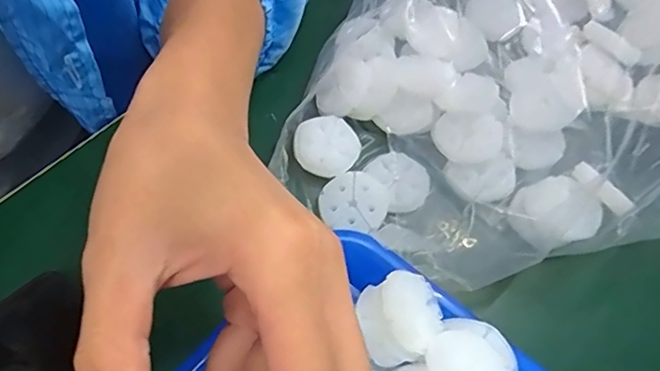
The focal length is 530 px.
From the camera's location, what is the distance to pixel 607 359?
33.5cm

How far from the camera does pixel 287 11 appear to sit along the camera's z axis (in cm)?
33.8

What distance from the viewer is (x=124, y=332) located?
0.150m

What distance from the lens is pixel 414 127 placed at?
345mm

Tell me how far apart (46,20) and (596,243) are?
12.06 inches

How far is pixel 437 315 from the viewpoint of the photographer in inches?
10.42

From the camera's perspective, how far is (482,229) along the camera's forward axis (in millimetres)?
328

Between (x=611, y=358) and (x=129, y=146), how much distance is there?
0.298 meters

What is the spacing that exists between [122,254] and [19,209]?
16.7 cm

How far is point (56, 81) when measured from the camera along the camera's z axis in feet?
0.927

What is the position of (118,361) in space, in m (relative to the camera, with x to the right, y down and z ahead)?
(-0.062, 0.052, 0.144)

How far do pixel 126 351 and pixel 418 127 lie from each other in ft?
0.795

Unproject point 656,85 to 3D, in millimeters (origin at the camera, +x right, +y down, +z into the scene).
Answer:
(205, -61, 403)

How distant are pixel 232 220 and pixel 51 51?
0.172m

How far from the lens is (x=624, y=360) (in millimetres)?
334

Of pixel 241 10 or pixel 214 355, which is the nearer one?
pixel 214 355

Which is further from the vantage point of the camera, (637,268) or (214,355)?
(637,268)

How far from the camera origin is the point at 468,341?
24.6 centimetres

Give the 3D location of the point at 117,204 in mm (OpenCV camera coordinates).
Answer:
(-73, 6, 172)

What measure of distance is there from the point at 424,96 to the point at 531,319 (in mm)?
146
